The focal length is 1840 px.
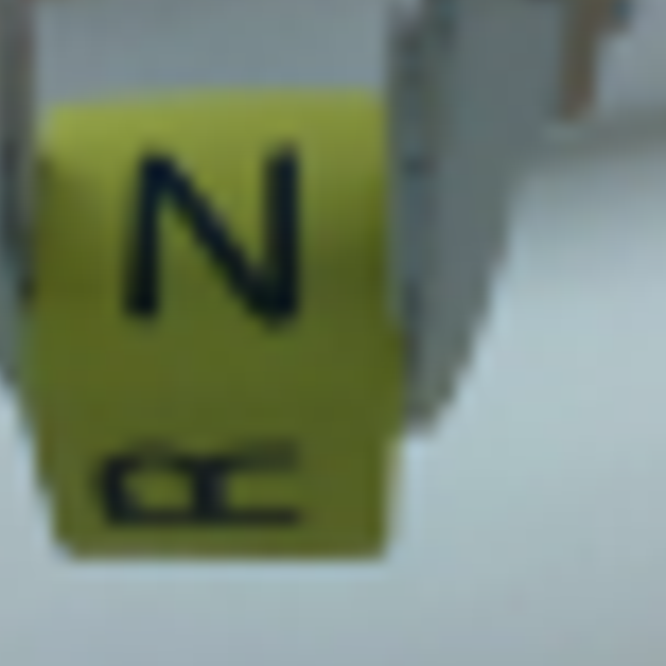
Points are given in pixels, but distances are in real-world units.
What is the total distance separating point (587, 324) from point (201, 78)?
77mm

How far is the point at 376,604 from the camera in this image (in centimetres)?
28.3

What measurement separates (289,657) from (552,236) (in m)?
0.087

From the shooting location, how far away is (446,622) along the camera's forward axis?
0.280 meters

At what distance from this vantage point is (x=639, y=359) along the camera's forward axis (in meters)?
0.301

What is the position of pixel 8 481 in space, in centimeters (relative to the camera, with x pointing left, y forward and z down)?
(5.3, 30.3, 2.5)

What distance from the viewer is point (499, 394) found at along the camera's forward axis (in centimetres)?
30.0

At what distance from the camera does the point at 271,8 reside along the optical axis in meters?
0.296

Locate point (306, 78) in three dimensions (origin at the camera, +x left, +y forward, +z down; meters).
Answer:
(0.005, 0.315, -0.044)

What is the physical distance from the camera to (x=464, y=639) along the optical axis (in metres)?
0.278

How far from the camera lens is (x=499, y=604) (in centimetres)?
28.1

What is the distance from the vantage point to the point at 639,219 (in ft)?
1.035

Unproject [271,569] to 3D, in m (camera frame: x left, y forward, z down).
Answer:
(0.010, 0.288, 0.037)

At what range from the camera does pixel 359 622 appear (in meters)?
0.282
